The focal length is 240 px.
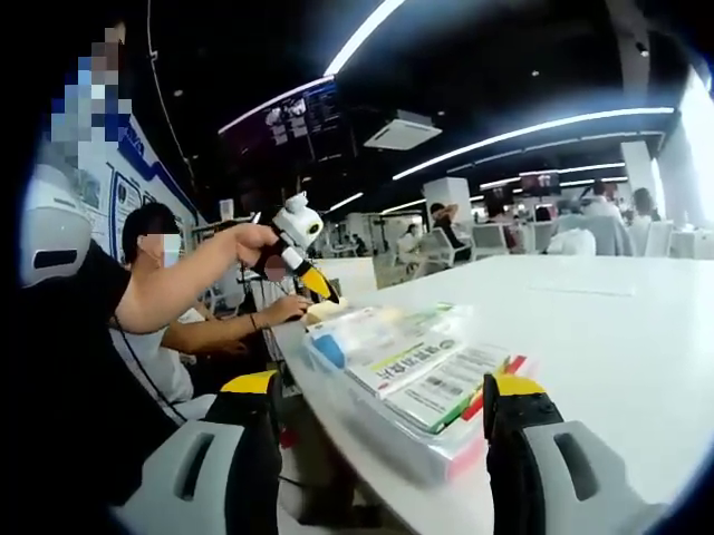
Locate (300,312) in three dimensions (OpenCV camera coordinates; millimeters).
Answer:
(-217, 111, 608)

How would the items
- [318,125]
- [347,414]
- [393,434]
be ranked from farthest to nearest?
[318,125] > [347,414] > [393,434]

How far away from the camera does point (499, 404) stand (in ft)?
0.242

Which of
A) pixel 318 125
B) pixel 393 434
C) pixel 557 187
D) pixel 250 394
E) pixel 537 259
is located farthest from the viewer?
pixel 557 187

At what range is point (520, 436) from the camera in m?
0.052

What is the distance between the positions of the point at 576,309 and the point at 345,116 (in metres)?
0.903

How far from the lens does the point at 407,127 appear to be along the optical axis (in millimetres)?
2888

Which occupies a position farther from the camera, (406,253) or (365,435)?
(406,253)

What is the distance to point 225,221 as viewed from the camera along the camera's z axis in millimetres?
3538

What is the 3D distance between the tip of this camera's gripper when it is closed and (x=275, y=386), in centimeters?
7.0

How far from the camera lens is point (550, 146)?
3.284 meters

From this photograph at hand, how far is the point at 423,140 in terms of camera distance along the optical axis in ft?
11.114

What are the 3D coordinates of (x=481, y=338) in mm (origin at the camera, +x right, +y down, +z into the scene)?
(158, 105, 339)

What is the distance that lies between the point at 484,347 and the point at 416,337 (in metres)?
0.080

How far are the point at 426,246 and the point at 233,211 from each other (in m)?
3.531

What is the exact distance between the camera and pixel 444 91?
231.1cm

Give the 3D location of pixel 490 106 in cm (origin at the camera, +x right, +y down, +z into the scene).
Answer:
(157.7, -238.8, 253.2)

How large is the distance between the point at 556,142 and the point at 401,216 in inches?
148.06

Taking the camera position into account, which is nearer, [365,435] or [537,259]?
[365,435]

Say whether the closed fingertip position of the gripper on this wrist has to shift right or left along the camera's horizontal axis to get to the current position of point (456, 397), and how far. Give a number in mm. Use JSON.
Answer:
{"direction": "right", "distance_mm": 46}

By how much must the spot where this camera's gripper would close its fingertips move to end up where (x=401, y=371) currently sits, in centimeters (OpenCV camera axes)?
(0.7, 3.4, 7.0)

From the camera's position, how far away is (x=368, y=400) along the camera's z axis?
177 millimetres

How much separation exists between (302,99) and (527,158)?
485.5cm

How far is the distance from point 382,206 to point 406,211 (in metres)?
0.552

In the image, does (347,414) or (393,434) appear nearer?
(393,434)

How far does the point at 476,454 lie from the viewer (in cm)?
12.9

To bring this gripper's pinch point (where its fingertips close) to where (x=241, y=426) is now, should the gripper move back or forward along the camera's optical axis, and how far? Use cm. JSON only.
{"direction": "back", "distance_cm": 6.8}
